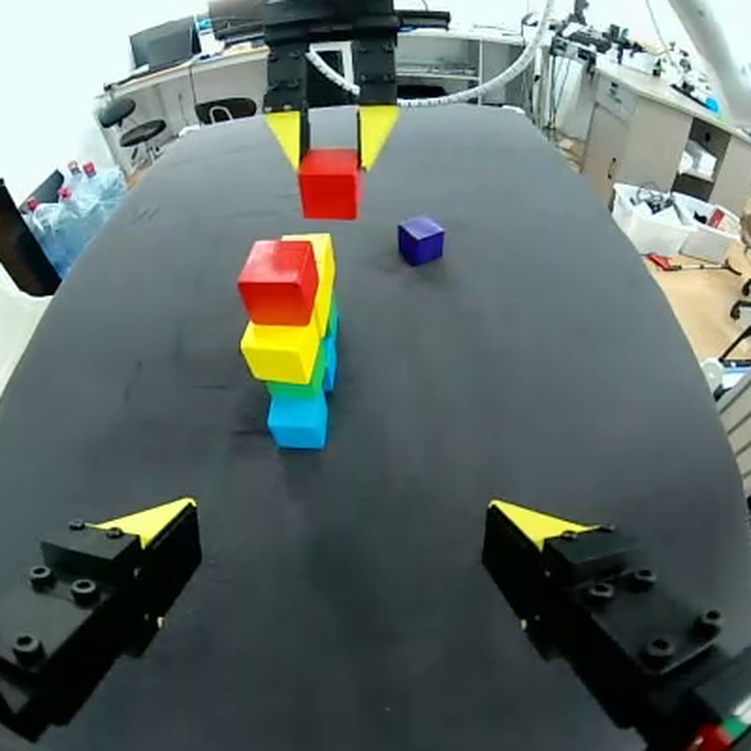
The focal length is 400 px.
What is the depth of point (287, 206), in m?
0.432
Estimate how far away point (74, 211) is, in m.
1.448
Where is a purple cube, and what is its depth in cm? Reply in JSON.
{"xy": [420, 236], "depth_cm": 32.3}
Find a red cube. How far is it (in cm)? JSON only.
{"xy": [277, 279], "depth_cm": 17.4}
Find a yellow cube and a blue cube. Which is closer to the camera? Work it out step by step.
Yellow cube: pixel (281, 352), depth ≈ 18.8 cm
Blue cube: pixel (294, 418), depth ≈ 23.0 cm
Depths: 18.8 < 23.0
Answer: yellow cube
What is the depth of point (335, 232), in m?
0.390
